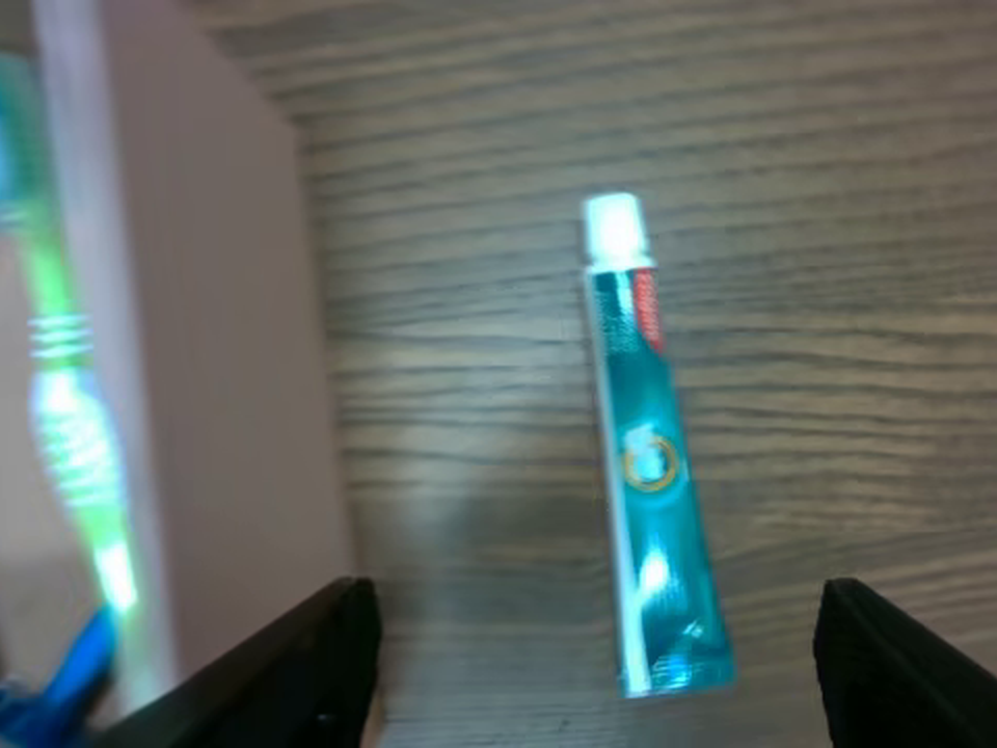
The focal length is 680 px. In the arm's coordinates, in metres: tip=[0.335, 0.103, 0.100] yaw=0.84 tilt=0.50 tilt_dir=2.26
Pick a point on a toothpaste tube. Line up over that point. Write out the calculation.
Toothpaste tube: at (678, 661)
Spot straight below the gripper: (557, 508)
Gap right in the picture ~ 0.035 m
Gap up in the picture ~ -0.042 m
Picture right, in the arm's axes = (cos(yaw), sin(yaw)) = (cos(0.84), sin(0.84)) = (0.667, 0.745)
Picture up, in the arm's axes = (-sin(yaw), cos(yaw)) = (-0.745, 0.667)
Move = gap right * picture right + gap up * picture up = 0.035 * (0.667, 0.745) + (-0.042) * (-0.745, 0.667) = (0.055, -0.002) m
Target = tip + move = (0.335, 0.103) + (0.055, -0.002) = (0.390, 0.101) m
Length of the move = sqrt(0.055**2 + (-0.002)**2) = 0.055 m
Lined up before moving (within 0.02 m)? 0.055 >= 0.02, so no
